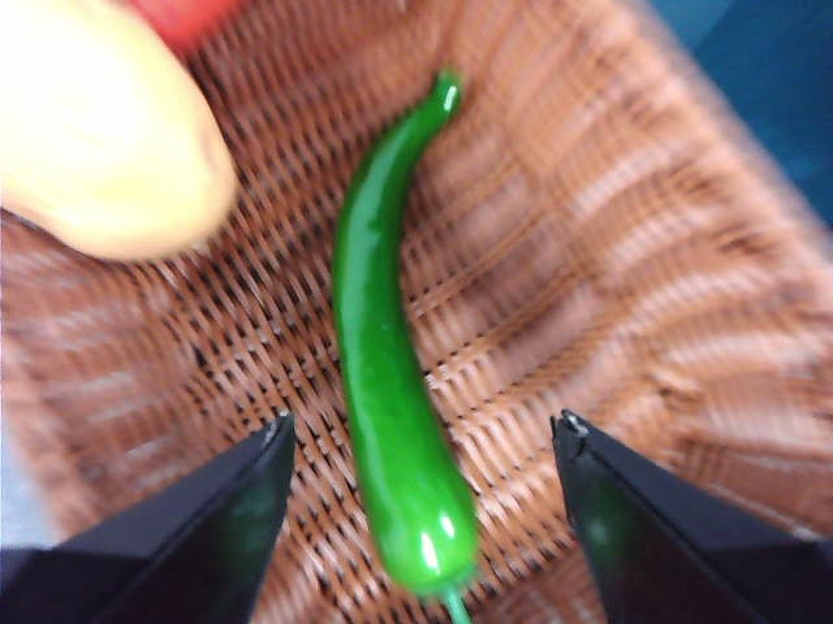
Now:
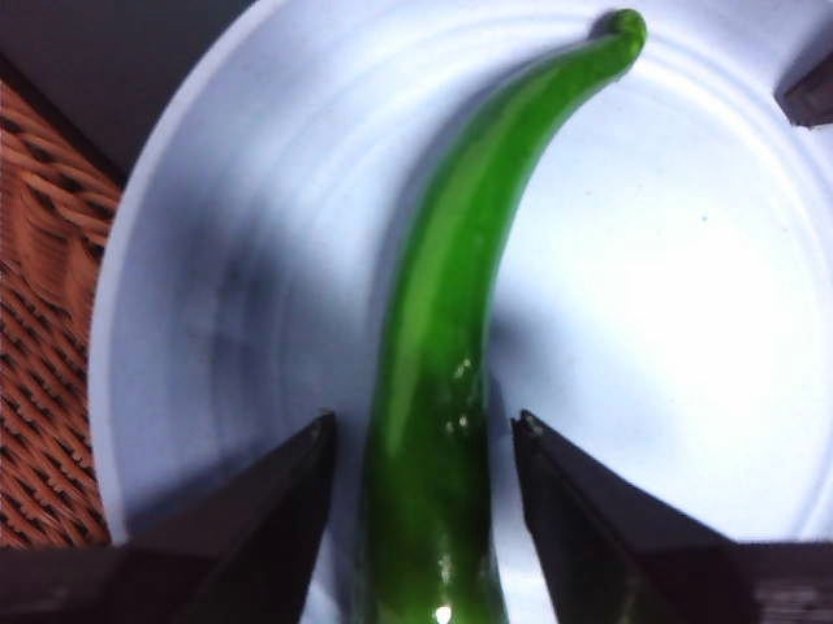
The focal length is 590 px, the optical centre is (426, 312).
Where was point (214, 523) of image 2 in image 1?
on the gripper
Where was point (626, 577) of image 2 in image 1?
on the gripper
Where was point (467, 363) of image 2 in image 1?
moved
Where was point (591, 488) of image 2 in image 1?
on the gripper
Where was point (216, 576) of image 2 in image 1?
on the gripper
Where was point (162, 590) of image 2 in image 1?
on the gripper
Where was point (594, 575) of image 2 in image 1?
on the gripper
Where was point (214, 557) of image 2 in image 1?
on the gripper
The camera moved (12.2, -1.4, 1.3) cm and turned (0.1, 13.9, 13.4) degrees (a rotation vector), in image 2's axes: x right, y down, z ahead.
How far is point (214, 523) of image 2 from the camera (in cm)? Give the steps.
Same point in image 1: it moves with the camera, so can't triangulate
Depth by eye: about 8.5 cm
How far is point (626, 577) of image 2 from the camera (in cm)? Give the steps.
Same point in image 1: it moves with the camera, so can't triangulate
Depth by eye: about 7.8 cm
